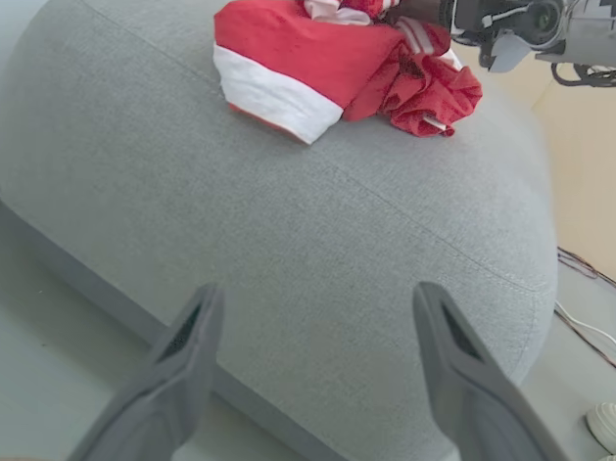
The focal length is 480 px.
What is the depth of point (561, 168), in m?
1.462
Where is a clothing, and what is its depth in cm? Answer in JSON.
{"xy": [321, 66], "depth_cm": 38.1}
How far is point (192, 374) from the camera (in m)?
0.092
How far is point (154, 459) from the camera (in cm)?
8.0
